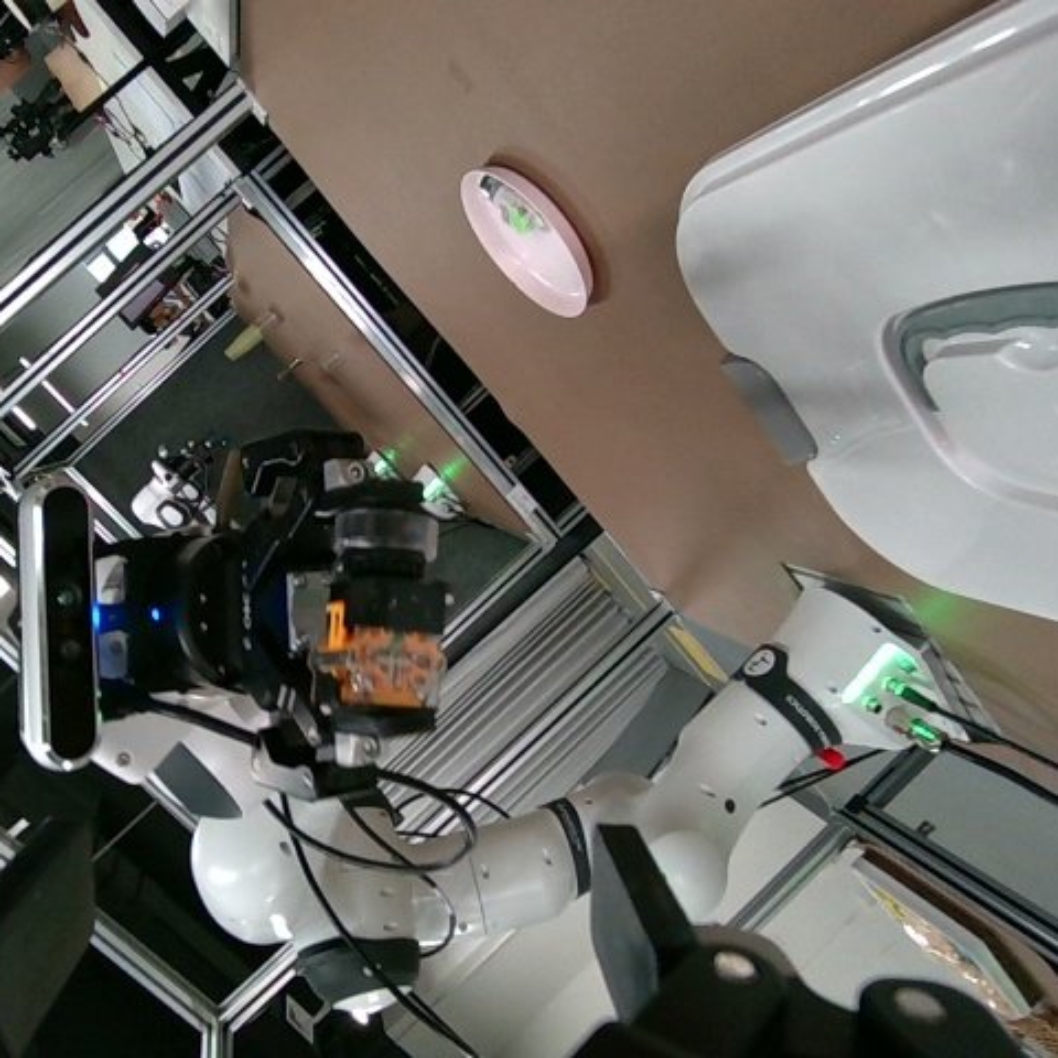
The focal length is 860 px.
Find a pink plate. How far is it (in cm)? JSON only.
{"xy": [525, 232], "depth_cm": 86.3}
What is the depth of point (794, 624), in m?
0.950
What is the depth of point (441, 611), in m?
0.300
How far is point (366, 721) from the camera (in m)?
0.290
